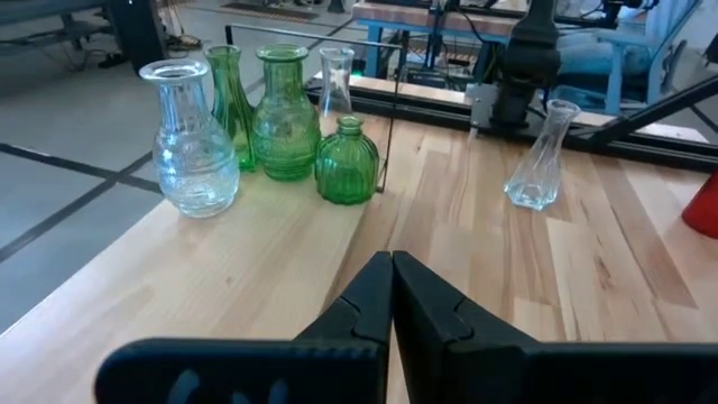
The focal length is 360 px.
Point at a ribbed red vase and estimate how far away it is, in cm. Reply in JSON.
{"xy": [699, 214], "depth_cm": 45.0}
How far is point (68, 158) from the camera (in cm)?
203.6
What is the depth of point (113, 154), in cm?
209.5
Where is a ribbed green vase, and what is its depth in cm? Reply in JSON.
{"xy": [232, 112], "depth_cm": 38.2}
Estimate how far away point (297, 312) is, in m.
0.274
